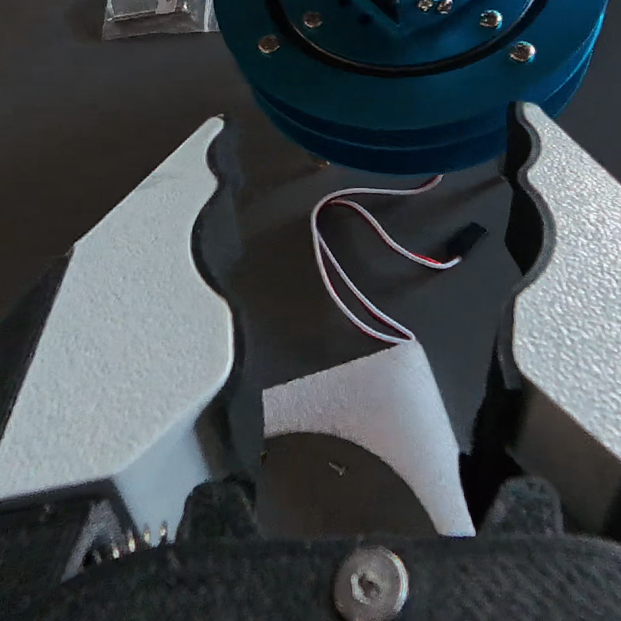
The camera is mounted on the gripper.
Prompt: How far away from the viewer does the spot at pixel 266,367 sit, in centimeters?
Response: It's about 22.2 centimeters away.

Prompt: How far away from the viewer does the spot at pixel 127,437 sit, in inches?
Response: 2.9 inches or so.

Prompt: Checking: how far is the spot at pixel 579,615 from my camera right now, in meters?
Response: 0.054 meters or so.

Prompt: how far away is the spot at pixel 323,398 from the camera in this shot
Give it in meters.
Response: The spot at pixel 323,398 sits about 0.202 meters away.

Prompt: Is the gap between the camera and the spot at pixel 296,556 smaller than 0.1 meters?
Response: yep

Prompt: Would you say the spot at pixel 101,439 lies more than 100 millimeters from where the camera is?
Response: nope

